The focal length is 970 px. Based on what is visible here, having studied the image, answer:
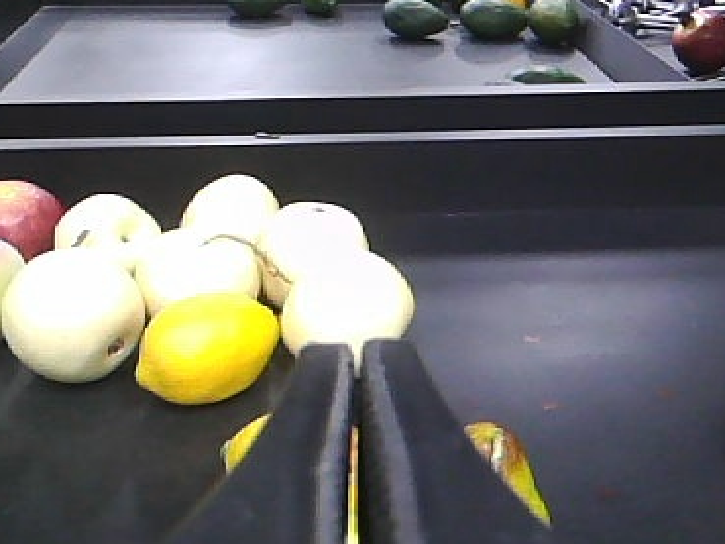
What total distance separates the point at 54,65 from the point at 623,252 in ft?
2.624

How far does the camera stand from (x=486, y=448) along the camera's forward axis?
43.7 centimetres

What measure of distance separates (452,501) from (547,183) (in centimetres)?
78.9

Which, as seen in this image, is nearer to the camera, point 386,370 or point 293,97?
point 386,370

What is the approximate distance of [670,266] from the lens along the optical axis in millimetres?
771

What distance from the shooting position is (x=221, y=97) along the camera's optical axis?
912mm

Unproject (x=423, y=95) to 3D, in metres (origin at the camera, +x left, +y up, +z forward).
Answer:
(-0.058, 0.169, 0.918)

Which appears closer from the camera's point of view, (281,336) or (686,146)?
(281,336)

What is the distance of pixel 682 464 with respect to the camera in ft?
1.841

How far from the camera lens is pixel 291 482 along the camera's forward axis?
0.281 ft

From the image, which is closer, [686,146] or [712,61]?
[686,146]

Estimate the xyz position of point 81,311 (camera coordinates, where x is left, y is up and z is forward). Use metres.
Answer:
(0.171, -0.024, 0.594)

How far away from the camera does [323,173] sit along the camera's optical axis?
2.732 ft

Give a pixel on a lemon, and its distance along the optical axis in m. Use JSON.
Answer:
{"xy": [207, 346], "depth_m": 0.583}

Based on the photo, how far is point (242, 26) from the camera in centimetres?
143.4

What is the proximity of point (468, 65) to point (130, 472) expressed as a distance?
83.8 cm

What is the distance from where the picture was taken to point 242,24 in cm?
144.7

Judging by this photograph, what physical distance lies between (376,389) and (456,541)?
0.028 metres
